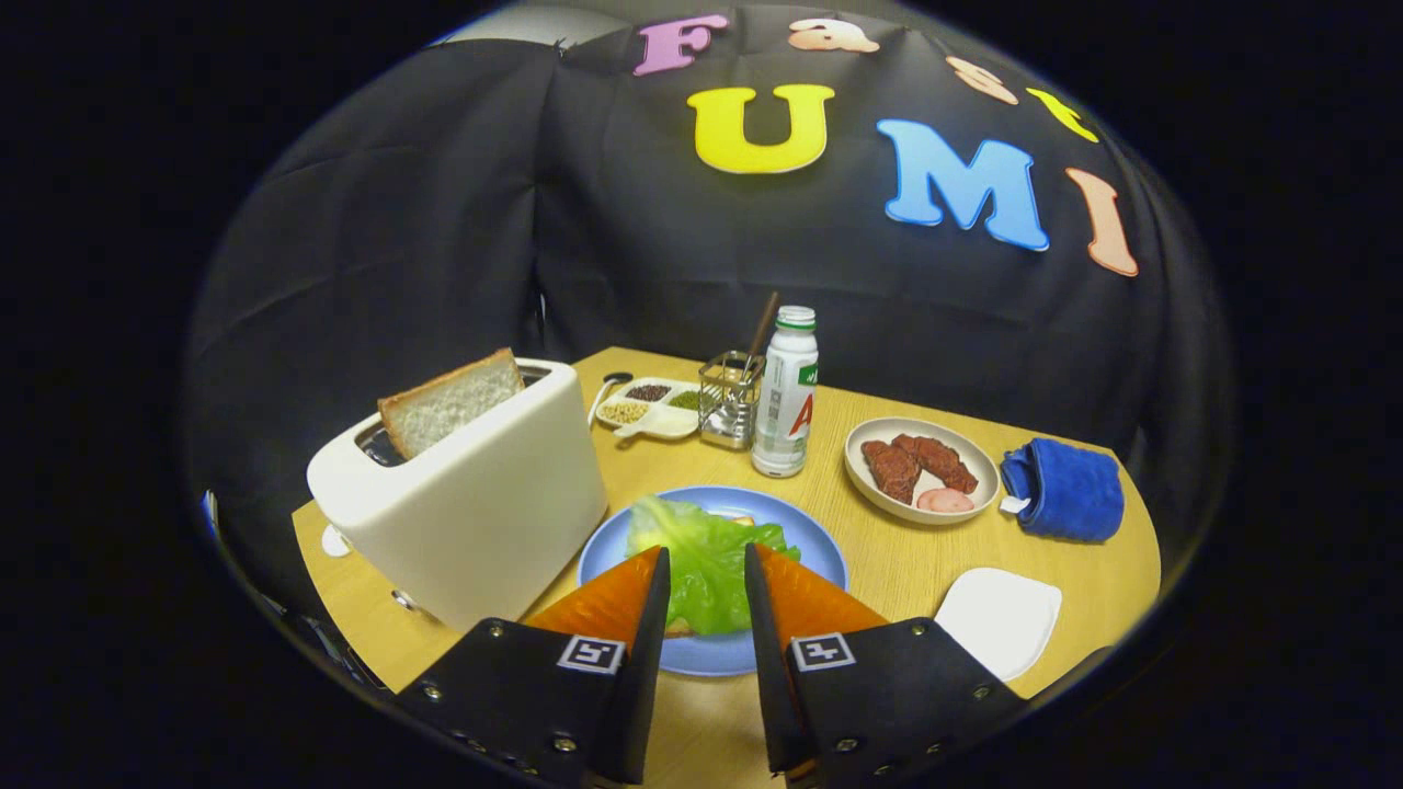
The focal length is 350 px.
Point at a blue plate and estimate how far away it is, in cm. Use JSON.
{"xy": [817, 547], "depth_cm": 27.0}
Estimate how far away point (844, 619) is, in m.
0.078
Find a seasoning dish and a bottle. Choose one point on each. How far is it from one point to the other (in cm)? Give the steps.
Seasoning dish: pixel (648, 407), depth ≈ 56.6 cm
Bottle: pixel (785, 395), depth ≈ 36.5 cm
Offset in the image plane ≈ 18.1 cm
Depth offset = 56.6 − 36.5 = 20.1 cm
Straight-line distance = √(offset in the image plane² + depth offset²) = √(18.1² + 20.1²) = 27.0 cm
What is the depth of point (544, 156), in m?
0.653
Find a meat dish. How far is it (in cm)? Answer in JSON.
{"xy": [922, 469], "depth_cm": 38.5}
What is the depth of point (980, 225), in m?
0.437
